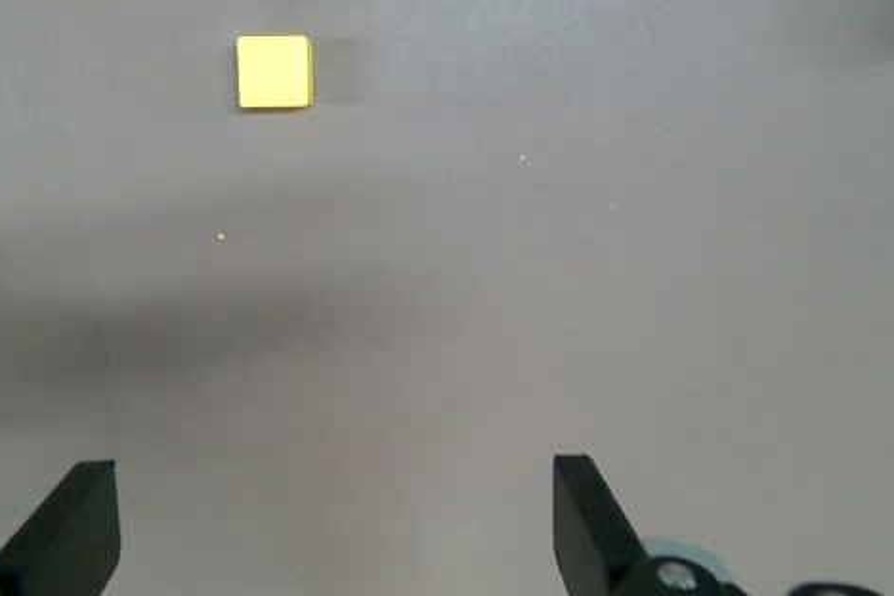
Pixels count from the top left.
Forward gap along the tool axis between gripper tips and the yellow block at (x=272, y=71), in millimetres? Approx. 384 mm.
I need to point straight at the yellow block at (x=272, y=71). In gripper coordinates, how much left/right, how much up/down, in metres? It's 0.067 m left and 0.110 m up.
